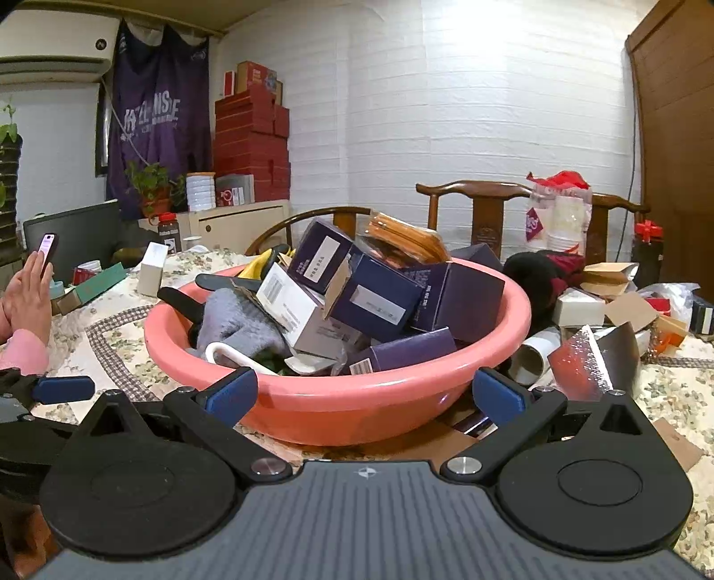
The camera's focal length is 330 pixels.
What's the z-distance of the basin at (339, 402) from the camera (cm)? Roughly is fine. Say it as you would aloud.
fifteen centimetres
Camera-wise, pixel (304, 144) or pixel (462, 225), which is closer?
pixel (462, 225)
What's the difference between how far pixel (280, 134) is and how far pixel (464, 295) is from the camera (cm)? Roughly is fine. Say it as you would aloud.
one hundred twenty-nine centimetres
What's the depth of pixel (211, 136) in this frame (cm)? Roughly is fine. Say it as you would aloud.
one hundred sixty-eight centimetres
From where this photo was taken, how far away is pixel (422, 78) (cm)? Roughly is fine. Say it as you would aloud.
one hundred twenty-six centimetres
Compute the depth of pixel (177, 84) in camera coordinates. I need it in cm. Roughly is fine. Say it as you would aloud.
one hundred thirty-six centimetres
Let me check the distance from the basin at (339, 402) to pixel (211, 136). I need it in cm. Roughly is fine. Say it as you would aloud.
two hundred two centimetres
I want to know how far pixel (422, 78) is from pixel (304, 144). I need it in cm. Roughly is fine. Say it as you would aloud.
sixty-nine centimetres
